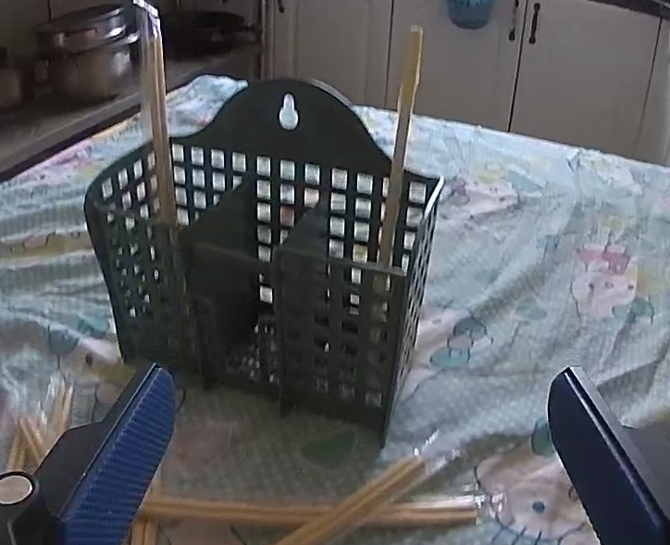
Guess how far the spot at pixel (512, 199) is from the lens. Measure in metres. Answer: 0.522 m
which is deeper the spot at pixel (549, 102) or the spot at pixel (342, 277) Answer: The spot at pixel (549, 102)
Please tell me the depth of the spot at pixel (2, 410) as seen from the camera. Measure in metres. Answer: 0.289 m
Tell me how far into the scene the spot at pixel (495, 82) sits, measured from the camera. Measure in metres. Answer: 1.623 m
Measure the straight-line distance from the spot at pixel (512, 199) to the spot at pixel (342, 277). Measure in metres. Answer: 0.326 m
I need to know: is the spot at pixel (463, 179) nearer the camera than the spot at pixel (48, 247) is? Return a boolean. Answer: False
